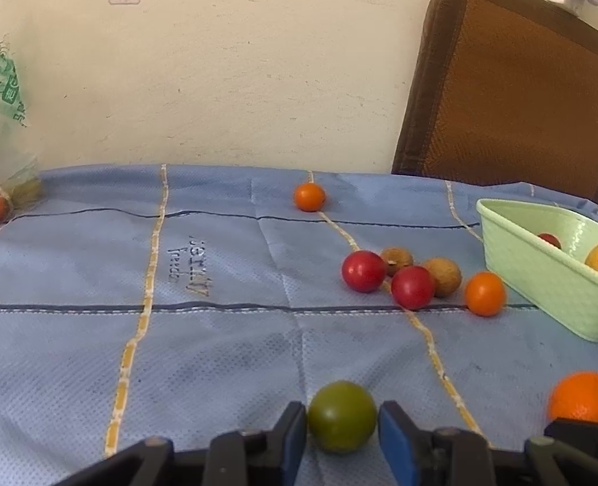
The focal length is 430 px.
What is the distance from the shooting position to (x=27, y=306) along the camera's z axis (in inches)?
8.53

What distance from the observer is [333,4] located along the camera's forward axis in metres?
0.414

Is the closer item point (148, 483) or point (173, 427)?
point (148, 483)

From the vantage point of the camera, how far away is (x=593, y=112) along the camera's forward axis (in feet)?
1.638

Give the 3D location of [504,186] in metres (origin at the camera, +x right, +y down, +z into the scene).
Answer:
(0.265, -0.082, 0.515)

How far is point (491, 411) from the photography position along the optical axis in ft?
0.597

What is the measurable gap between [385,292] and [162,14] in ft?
1.178

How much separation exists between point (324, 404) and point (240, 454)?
6.1 centimetres

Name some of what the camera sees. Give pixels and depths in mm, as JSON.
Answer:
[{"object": "green round fruit", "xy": [341, 416], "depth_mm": 138}]

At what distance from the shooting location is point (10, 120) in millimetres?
357

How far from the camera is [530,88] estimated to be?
46.6cm

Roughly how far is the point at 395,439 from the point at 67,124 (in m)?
0.457

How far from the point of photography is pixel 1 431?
0.444 ft

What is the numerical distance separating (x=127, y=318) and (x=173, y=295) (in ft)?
0.112

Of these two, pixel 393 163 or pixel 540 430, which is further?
pixel 393 163

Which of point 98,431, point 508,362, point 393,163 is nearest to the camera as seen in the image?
point 98,431

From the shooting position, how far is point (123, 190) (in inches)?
16.61

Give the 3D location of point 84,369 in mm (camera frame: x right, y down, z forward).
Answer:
(-102, 55, 176)
